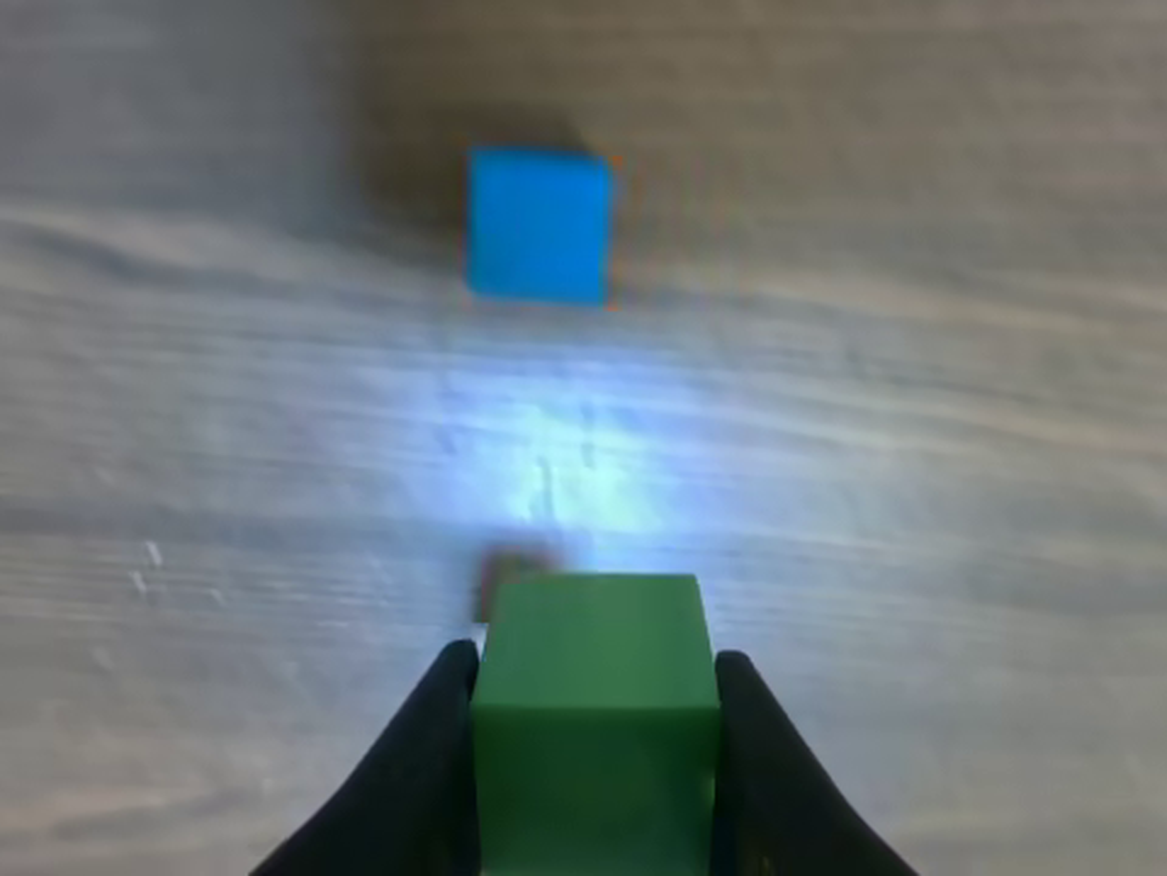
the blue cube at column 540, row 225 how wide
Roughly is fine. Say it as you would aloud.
one inch
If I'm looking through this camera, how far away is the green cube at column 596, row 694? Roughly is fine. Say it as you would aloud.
three inches
